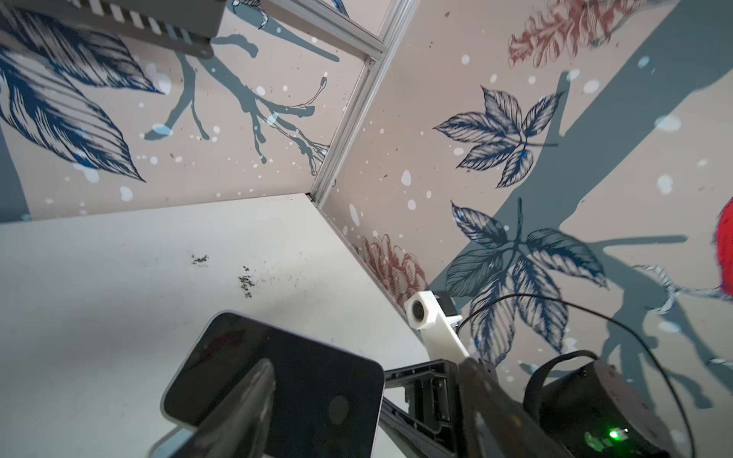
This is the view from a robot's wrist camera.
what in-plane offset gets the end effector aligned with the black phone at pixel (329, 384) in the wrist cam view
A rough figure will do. 26 mm left, then 95 mm down
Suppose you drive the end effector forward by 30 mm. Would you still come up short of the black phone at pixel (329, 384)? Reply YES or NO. YES
